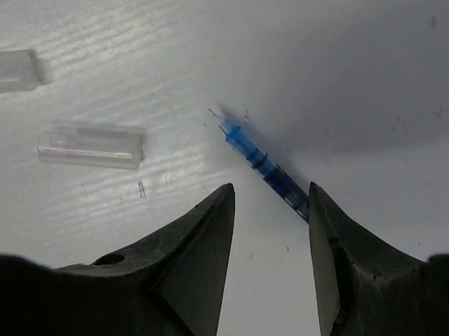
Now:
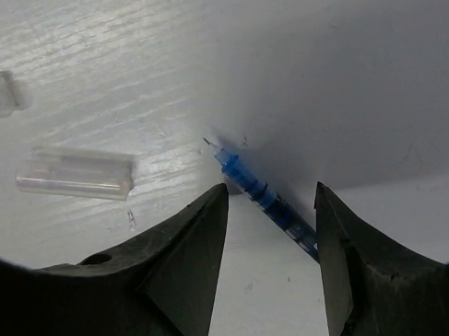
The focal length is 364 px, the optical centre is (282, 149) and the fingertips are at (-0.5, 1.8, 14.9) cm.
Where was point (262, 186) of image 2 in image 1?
[262, 155]
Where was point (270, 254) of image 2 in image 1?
[270, 222]
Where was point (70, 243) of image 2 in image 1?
[84, 213]
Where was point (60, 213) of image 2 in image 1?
[76, 182]
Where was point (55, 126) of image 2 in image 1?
[74, 100]
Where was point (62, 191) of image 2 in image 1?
[79, 161]
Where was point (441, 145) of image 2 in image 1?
[426, 117]
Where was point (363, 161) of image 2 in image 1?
[354, 132]
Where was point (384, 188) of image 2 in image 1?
[374, 157]
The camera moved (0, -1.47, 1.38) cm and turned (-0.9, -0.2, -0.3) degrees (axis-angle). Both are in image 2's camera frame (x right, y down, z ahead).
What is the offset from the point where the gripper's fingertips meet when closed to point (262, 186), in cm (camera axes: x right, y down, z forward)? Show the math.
In image 1: (262, 155)
Lens distortion: small
With the camera's turn undone = (262, 155) rotated by (0.9, 0.2, 0.3) degrees = (263, 149)
Shift in y = 149 - 186 = -37 px
Pixels from centre = 149 - 149 = 0 px
Depth = (focal length * move down - pixels from centre * move ahead) / shift = (364 * (-1.47) - 0 * 1.38) / (-37) = (-535.08 - 0) / (-37) = -535.08 / (-37) = 14.5 cm
Right of the camera = (x - centre x) * depth / focal length = (262 - 282) * 14.5 / 364 = -0.8 cm
Down from the camera = (y - centre y) * depth / focal length = (186 - 149) * 14.5 / 364 = 1.5 cm
Offset = (right, down, depth) - fingertips = (-0.8, 1.5, 14.5) - (-0.5, 1.8, 14.9) = (-0.3, -0.3, -0.4) cm
Between the fingers? yes
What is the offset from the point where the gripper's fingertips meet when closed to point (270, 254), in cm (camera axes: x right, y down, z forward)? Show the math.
In image 1: (270, 222)
Lens distortion: small
With the camera's turn undone = (270, 222) rotated by (0.9, 0.2, 0.3) degrees = (271, 216)
Shift in y = 216 - 254 = -38 px
Pixels from centre = 216 - 149 = 67 px
Depth = (focal length * move down - pixels from centre * move ahead) / shift = (364 * (-1.47) - 67 * 1.38) / (-38) = (-535.08 - 92.46) / (-38) = -627.54 / (-38) = 16.5 cm
Right of the camera = (x - centre x) * depth / focal length = (270 - 282) * 16.5 / 364 = -0.5 cm
Down from the camera = (y - centre y) * depth / focal length = (254 - 149) * 16.5 / 364 = 4.8 cm
Offset = (right, down, depth) - fingertips = (-0.5, 4.8, 16.5) - (-0.5, 1.8, 14.9) = (0.0, 3.0, 1.6) cm
Between the fingers? no
